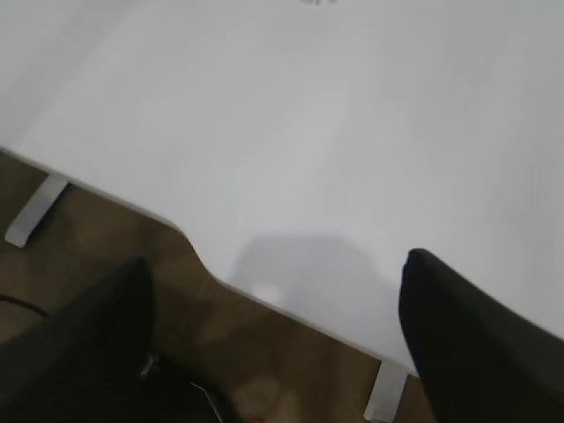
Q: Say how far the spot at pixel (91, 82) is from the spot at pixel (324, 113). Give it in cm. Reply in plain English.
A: Straight-line distance, the spot at pixel (91, 82) to the spot at pixel (324, 113): 19.1 centimetres.
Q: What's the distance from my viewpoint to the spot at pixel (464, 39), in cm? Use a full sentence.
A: The estimated depth of the spot at pixel (464, 39) from the camera is 36.1 centimetres.
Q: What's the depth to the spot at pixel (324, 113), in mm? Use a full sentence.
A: From the lens, the spot at pixel (324, 113) is about 334 millimetres away.
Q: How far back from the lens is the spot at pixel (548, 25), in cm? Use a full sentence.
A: From the viewpoint of this photo, the spot at pixel (548, 25) is 36.5 centimetres away.
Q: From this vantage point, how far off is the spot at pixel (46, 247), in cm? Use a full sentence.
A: The spot at pixel (46, 247) lies at roughly 93.4 centimetres from the camera.
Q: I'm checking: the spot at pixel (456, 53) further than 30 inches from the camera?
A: no
